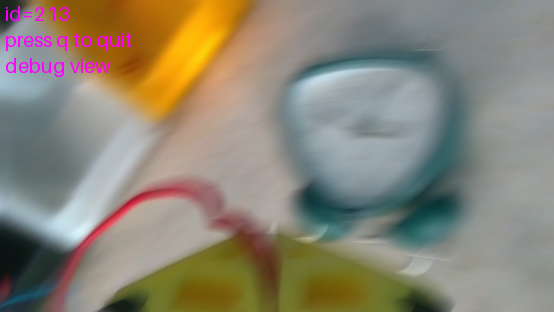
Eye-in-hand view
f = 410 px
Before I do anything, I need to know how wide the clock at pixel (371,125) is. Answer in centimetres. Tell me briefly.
About 9.4 cm across.

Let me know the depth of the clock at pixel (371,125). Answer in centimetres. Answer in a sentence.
Its depth is about 19.8 cm.

